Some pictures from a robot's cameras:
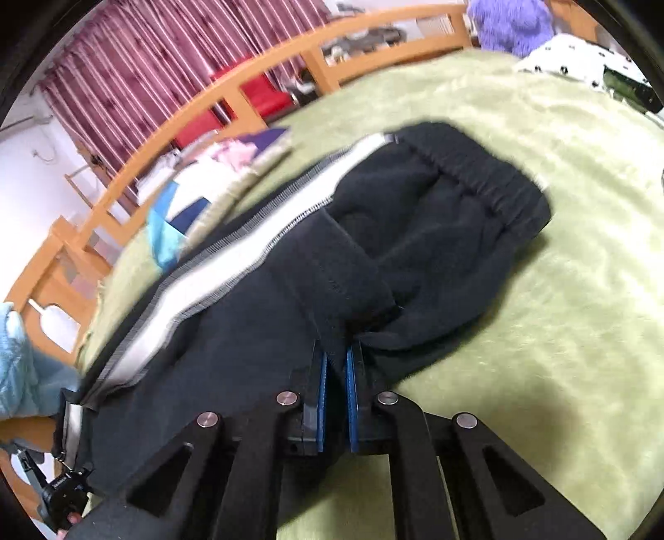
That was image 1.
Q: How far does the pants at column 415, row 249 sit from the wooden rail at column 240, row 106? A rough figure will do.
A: About 78 centimeters
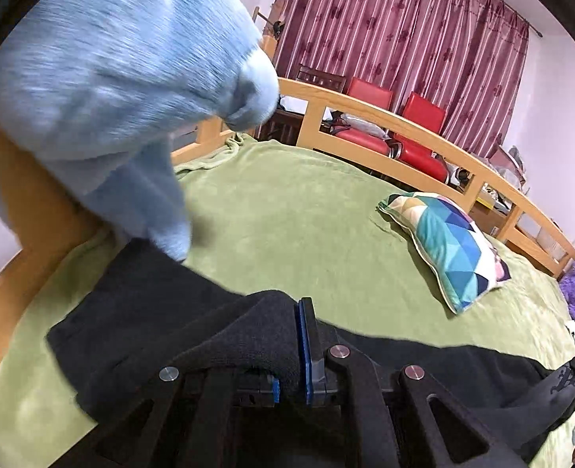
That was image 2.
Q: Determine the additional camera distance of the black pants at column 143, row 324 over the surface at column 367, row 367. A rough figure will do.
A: About 16 centimeters
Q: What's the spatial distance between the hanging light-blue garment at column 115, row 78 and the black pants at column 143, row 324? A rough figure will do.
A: About 24 centimeters
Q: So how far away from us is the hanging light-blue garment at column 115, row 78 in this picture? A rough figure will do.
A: About 10 centimeters
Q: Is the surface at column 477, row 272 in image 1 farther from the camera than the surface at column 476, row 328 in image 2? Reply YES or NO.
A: NO
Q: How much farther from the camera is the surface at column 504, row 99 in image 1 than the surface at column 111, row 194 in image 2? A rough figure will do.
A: 4 centimeters
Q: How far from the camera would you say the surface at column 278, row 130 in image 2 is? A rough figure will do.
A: About 162 centimeters
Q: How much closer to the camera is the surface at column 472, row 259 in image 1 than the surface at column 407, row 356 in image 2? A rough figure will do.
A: 14 centimeters
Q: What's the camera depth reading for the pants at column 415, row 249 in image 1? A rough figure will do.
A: About 14 centimeters
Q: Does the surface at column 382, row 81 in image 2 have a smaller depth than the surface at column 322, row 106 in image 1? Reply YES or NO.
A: NO
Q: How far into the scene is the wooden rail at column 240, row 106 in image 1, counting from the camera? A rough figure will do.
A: About 61 centimeters
